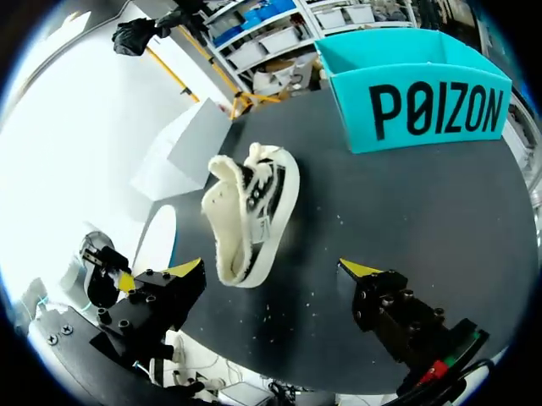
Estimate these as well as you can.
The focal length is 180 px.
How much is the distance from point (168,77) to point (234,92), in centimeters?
93.3 cm
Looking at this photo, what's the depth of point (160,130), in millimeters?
1413 mm
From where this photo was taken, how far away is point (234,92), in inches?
80.6 in
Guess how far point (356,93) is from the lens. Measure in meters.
0.188 m
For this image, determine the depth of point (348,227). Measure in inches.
9.4 in
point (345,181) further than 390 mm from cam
No
